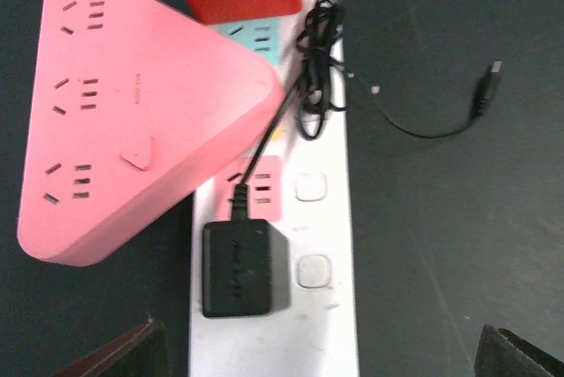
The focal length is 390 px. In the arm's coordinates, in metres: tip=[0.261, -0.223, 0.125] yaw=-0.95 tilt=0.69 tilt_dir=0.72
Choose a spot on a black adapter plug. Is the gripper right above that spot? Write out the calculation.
Black adapter plug: at (245, 269)
Spot straight below the gripper: (340, 331)
Gap right in the image ~ -0.030 m
Gap up in the image ~ 0.023 m
Image right, in the arm's axes = (cos(yaw), sin(yaw)) = (cos(-0.95), sin(-0.95)) = (0.582, -0.813)
Image up, in the arm's axes = (-sin(yaw), cos(yaw)) = (0.813, 0.582)
Move = gap right * image right + gap up * image up = -0.030 * (0.582, -0.813) + 0.023 * (0.813, 0.582) = (0.001, 0.038) m
Goal = tip + move = (0.261, -0.223) + (0.001, 0.038) = (0.262, -0.185) m
Distance to move = sqrt(0.001**2 + 0.038**2) = 0.038 m
Lined up (within 0.02 m)? 0.038 >= 0.02, so no
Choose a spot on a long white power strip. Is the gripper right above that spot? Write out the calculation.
Long white power strip: at (319, 366)
Spot straight below the gripper: (340, 331)
Gap right in the image ~ -0.009 m
Gap up in the image ~ -0.016 m
Image right, in the arm's axes = (cos(yaw), sin(yaw)) = (cos(-0.95), sin(-0.95)) = (0.582, -0.813)
Image up, in the arm's axes = (-sin(yaw), cos(yaw)) = (0.813, 0.582)
Move = gap right * image right + gap up * image up = -0.009 * (0.582, -0.813) + (-0.016) * (0.813, 0.582) = (-0.018, -0.002) m
Goal = tip + move = (0.261, -0.223) + (-0.018, -0.002) = (0.243, -0.225) m
Distance to move = sqrt((-0.018)**2 + (-0.002)**2) = 0.018 m
Lined up (within 0.02 m)? 0.018 < 0.02, so yes
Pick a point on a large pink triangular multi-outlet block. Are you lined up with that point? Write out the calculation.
Large pink triangular multi-outlet block: at (130, 121)
Spot straight below the gripper: (340, 331)
Gap right in the image ~ -0.089 m
Gap up in the image ~ 0.090 m
Image right, in the arm's axes = (cos(yaw), sin(yaw)) = (cos(-0.95), sin(-0.95)) = (0.582, -0.813)
Image up, in the arm's axes = (-sin(yaw), cos(yaw)) = (0.813, 0.582)
Move = gap right * image right + gap up * image up = -0.089 * (0.582, -0.813) + 0.090 * (0.813, 0.582) = (0.021, 0.125) m
Goal = tip + move = (0.261, -0.223) + (0.021, 0.125) = (0.282, -0.098) m
Distance to move = sqrt(0.021**2 + 0.125**2) = 0.127 m
Lined up (within 0.02 m)? 0.127 >= 0.02, so no
